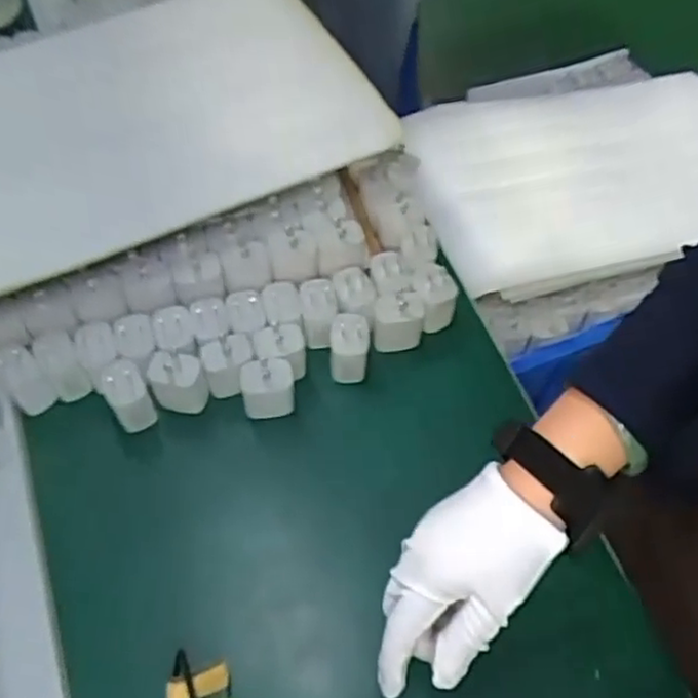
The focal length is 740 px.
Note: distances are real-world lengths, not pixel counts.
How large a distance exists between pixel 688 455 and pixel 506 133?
0.574 m

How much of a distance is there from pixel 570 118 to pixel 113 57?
21.15 inches

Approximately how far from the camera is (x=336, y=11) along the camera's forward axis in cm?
96.4

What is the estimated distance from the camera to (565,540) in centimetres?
41.1

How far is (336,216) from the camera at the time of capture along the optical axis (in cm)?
63.2

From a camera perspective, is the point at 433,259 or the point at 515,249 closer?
the point at 433,259

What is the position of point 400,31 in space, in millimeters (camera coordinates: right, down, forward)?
(72, -444, 1032)

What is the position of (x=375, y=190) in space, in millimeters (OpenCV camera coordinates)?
(23, -142, 663)

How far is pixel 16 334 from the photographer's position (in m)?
0.588

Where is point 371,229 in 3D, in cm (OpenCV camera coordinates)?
(2.0, -11.0, 68.2)

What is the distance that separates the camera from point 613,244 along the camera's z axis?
34.60 inches

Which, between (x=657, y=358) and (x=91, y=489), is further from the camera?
(x=91, y=489)

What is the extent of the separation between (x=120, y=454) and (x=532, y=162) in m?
0.565

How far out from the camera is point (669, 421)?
15.88 inches

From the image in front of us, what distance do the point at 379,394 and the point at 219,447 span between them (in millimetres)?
143

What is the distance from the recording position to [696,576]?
1.473 ft

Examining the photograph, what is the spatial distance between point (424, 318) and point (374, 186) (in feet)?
0.456

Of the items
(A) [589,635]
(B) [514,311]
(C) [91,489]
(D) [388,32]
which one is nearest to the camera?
(A) [589,635]

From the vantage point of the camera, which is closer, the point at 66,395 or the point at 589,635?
the point at 589,635

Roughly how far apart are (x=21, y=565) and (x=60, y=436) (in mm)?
100

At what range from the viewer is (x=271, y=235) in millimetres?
616

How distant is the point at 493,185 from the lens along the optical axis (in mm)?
848

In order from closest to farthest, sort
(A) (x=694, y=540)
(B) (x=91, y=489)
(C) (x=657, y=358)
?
(C) (x=657, y=358) → (A) (x=694, y=540) → (B) (x=91, y=489)
